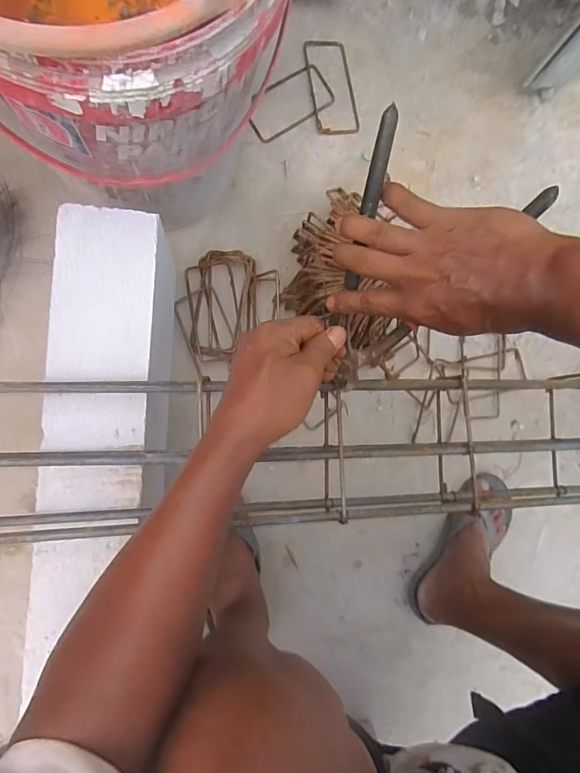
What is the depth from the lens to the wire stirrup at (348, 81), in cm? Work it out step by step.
Edge pixels: (322, 40), (339, 135)
True span across the line of sight ≈ 15.8 cm
Apparent span = √((339 − 322)² + (135 − 40)²) = 97 px
Focal length ≈ 420 px
Distance = focal length × true span / apparent span = 420 × 15.8 / 97 = 68.4 cm
